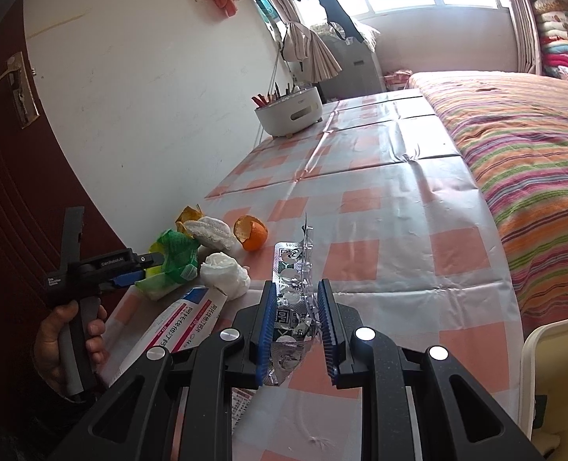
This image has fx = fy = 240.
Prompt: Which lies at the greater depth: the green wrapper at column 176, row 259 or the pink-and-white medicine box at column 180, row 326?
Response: green wrapper

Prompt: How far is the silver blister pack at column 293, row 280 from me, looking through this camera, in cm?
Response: 13.9

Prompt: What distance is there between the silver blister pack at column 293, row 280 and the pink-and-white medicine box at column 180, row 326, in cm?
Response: 12.8

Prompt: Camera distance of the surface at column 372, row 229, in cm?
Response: 26.4

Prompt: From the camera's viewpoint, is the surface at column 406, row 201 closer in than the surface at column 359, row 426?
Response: No

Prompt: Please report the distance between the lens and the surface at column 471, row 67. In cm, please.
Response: 146.0

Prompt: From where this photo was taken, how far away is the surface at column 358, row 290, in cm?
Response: 21.1

